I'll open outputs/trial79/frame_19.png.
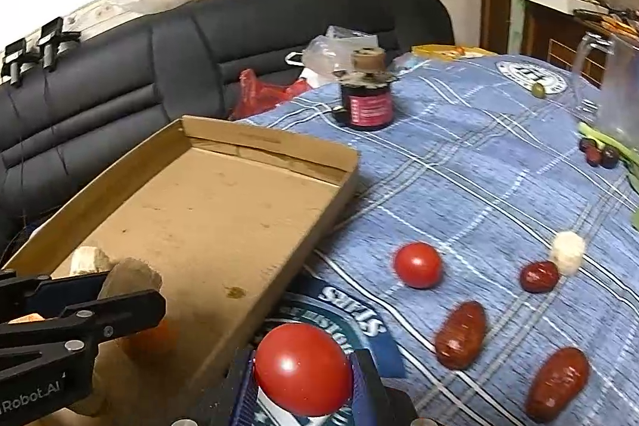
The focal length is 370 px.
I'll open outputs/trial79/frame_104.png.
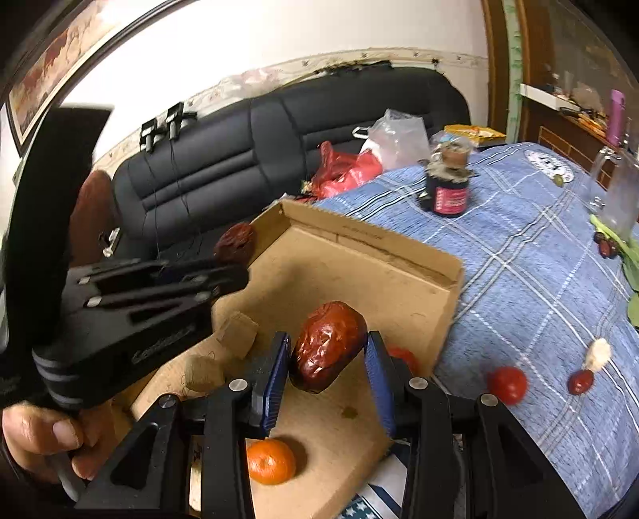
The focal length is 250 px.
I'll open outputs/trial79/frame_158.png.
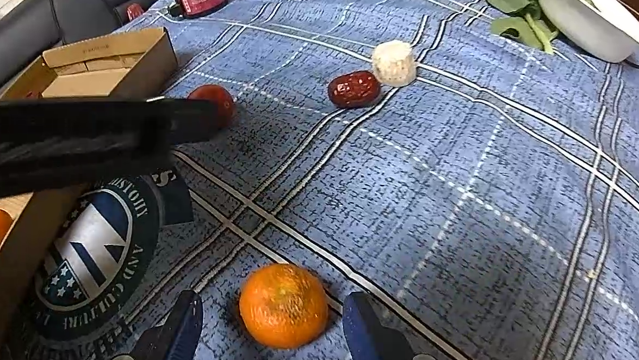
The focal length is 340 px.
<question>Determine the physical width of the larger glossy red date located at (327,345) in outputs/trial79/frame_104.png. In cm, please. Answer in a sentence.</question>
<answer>From the image, the width of the larger glossy red date located at (327,345) in outputs/trial79/frame_104.png is estimated at 2.8 cm.</answer>
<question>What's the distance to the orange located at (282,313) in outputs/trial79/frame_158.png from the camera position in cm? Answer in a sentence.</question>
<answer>The z-distance from the camera to the orange located at (282,313) in outputs/trial79/frame_158.png is 11.1 cm.</answer>
